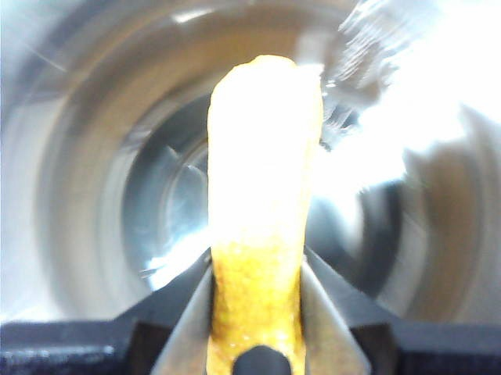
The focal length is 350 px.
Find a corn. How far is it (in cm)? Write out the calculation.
Pixel: (262, 202)
Opposite edges: (263, 345), (265, 56)
Apparent size = sqrt((265 - 263)**2 + (345 - 56)**2) = 289 px
Actual size ~ 8.9 cm
Depth = focal length * actual size / apparent size = 350 * 8.9 / 289 = 10.8 cm
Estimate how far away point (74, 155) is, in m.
0.21
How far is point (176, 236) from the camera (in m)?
0.25
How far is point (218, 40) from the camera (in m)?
0.21
